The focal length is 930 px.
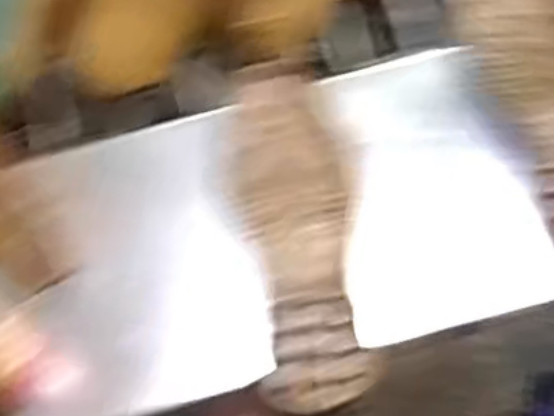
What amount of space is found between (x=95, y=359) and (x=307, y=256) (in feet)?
0.609

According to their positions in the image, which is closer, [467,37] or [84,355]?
[84,355]

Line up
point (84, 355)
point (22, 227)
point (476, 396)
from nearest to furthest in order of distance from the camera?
point (22, 227), point (84, 355), point (476, 396)

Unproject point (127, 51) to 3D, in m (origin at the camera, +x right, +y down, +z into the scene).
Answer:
(-0.139, -0.146, 0.868)

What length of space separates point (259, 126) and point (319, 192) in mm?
83

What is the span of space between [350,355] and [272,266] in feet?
0.311

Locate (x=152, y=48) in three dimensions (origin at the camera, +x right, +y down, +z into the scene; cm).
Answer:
(-11.6, -14.9, 87.0)

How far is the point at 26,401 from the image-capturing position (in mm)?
732

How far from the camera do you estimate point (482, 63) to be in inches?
31.82

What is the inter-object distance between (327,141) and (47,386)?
0.302m

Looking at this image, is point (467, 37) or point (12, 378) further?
point (467, 37)

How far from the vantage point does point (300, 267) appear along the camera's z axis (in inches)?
29.30

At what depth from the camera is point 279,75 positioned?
2.667ft

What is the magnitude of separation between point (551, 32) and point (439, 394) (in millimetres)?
738

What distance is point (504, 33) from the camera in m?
0.814

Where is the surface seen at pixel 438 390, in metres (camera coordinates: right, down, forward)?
(0.242, 0.273, 1.410)

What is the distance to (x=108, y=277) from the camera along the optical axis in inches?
31.66

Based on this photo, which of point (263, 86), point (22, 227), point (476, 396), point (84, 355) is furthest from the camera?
point (476, 396)

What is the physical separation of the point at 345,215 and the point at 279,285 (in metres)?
0.078

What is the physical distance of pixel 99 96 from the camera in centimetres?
83.4

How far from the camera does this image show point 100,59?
34.26 inches

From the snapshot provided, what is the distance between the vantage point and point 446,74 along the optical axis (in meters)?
0.806

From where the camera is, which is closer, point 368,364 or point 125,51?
point 368,364
